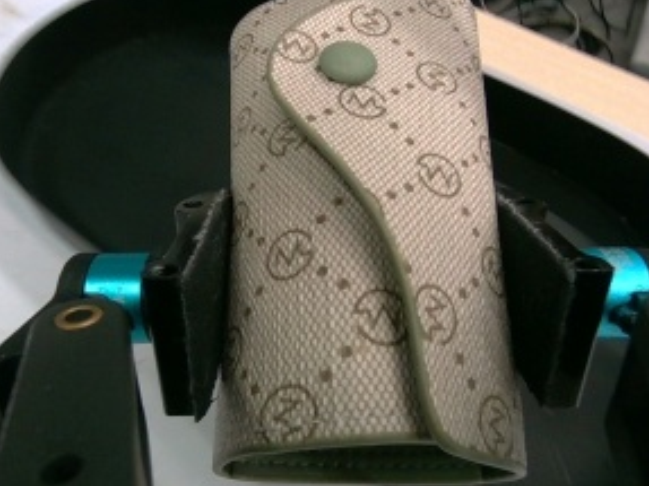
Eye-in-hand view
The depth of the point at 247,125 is 107mm.
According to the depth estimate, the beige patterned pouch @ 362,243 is 87mm from the camera.
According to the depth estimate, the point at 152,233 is 188mm from the camera.
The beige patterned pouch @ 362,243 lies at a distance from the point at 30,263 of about 148mm.
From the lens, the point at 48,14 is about 265mm away.
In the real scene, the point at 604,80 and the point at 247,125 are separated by 239mm, point to point.
